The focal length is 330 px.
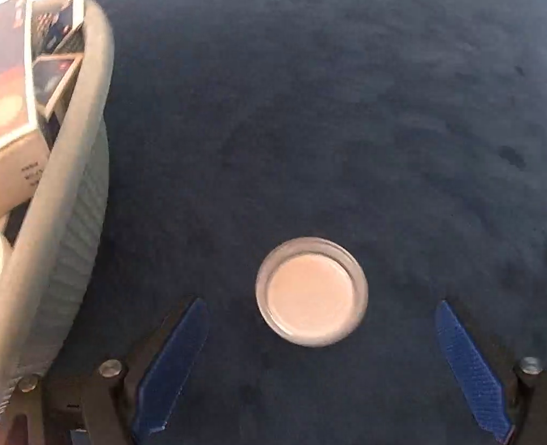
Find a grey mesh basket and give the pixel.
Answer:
[77, 197]

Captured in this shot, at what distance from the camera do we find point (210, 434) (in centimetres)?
11.8

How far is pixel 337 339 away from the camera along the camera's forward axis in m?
0.128

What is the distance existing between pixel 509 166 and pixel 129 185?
0.700 ft

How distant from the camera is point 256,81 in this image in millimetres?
190

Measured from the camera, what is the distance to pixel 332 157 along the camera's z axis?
0.537 ft

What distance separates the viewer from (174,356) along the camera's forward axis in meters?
0.091

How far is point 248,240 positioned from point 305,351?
55 millimetres

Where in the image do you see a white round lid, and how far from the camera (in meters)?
(312, 292), 0.135 meters

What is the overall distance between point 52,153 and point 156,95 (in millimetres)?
124

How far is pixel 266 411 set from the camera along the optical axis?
0.396 ft

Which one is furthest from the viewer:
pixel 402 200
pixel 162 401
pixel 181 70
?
pixel 181 70

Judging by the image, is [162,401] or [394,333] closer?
[162,401]

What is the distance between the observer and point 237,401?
123 mm

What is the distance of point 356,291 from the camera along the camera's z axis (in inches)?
5.23

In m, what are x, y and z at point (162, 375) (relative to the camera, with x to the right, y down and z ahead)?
(-0.032, 0.042, 0.081)

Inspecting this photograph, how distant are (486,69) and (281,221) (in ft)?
0.622

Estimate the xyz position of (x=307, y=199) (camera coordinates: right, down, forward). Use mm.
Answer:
(16, -11, 156)
